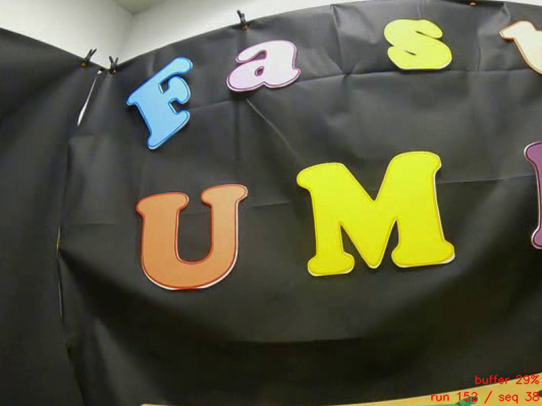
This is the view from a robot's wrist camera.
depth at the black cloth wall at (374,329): 0.62 metres
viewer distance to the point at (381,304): 0.63 metres
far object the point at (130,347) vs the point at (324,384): the point at (130,347)
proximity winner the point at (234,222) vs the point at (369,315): the point at (369,315)
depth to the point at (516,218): 0.60 metres
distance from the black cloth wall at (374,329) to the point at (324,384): 0.19 metres
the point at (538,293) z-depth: 0.56 metres
